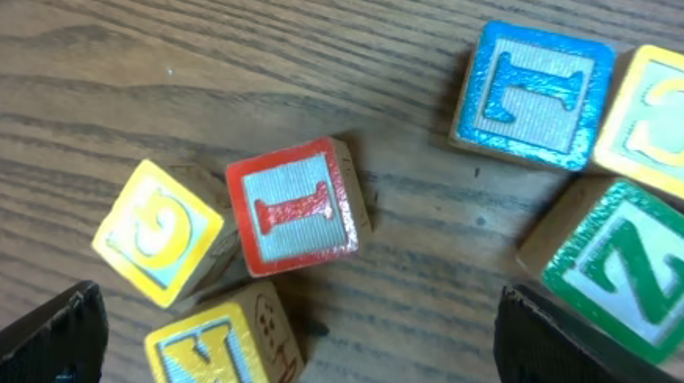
<question>Scanning the image right to left, which of the yellow block at column 162, row 227 or the small wooden block at column 299, row 211 would the arm reach last? Format: JSON</question>
<answer>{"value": "the yellow block"}</answer>
<question>If the yellow block at column 162, row 227 and the blue block at column 540, row 72 were both pushed rightward across the camera's view, which of the blue block at column 540, row 72 or the yellow block at column 162, row 227 would be in the lead? Format: JSON</question>
<answer>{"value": "the blue block"}</answer>
<question>Were the wrist camera rolled upside down about its lens axis, would the small wooden block at column 299, row 211 show up to the right or left of the blue block at column 540, row 72? Format: JSON</question>
<answer>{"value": "right"}</answer>
